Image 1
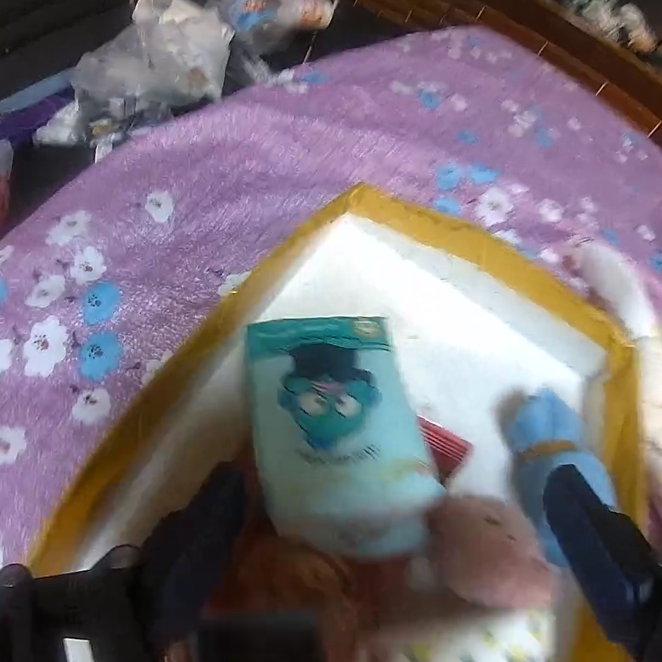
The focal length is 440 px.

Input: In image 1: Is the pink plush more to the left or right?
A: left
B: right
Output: B
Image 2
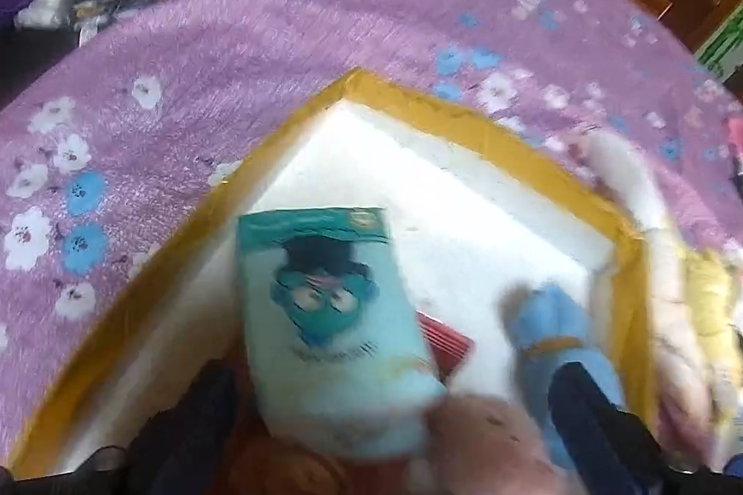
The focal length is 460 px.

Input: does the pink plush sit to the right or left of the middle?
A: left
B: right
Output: B
